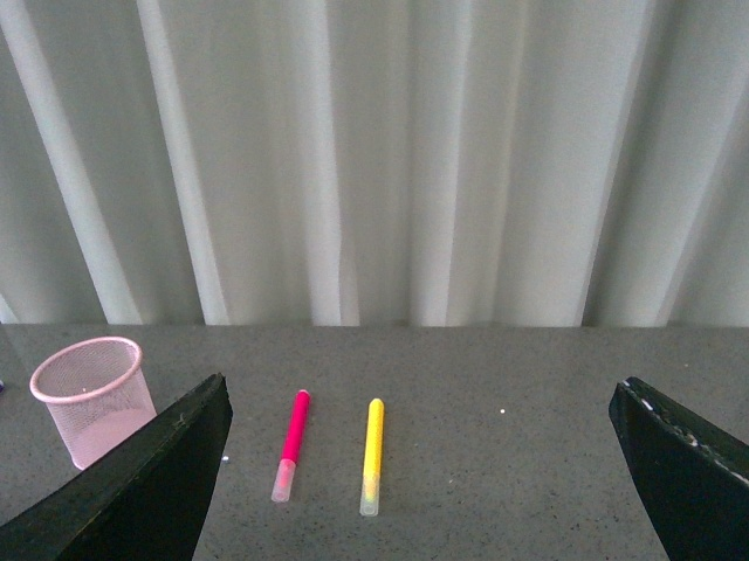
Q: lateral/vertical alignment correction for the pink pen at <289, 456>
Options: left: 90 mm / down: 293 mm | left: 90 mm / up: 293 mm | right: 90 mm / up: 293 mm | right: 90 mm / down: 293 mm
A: left: 90 mm / down: 293 mm
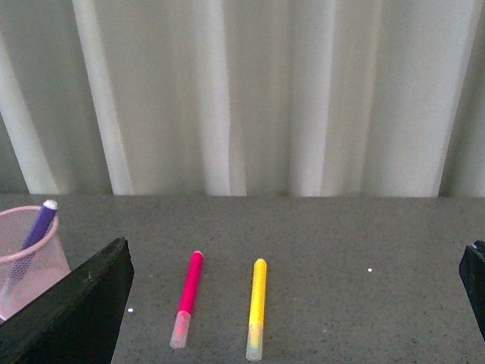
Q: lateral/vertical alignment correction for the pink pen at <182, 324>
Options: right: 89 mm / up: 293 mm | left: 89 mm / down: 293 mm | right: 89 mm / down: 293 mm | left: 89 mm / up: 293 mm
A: left: 89 mm / down: 293 mm
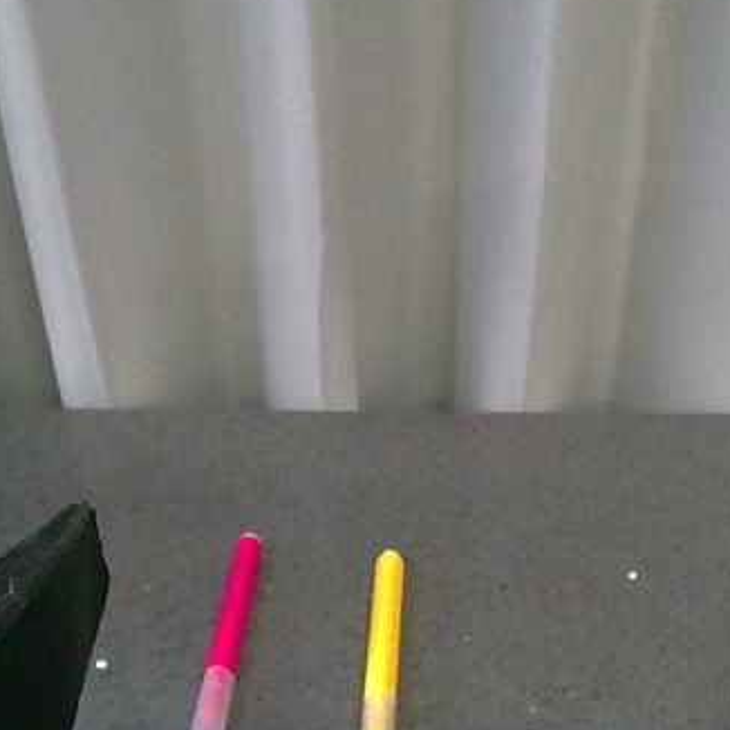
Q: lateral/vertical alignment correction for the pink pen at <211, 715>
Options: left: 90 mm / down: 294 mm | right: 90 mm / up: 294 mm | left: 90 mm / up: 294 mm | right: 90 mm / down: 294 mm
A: left: 90 mm / down: 294 mm
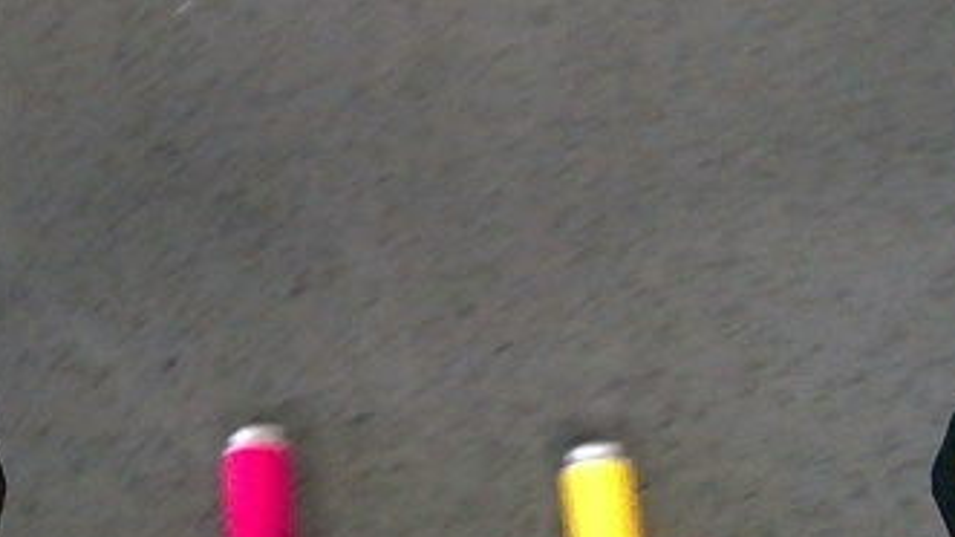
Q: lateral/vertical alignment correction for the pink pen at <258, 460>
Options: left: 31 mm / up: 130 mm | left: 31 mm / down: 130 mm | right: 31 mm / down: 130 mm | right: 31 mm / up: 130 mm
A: left: 31 mm / down: 130 mm
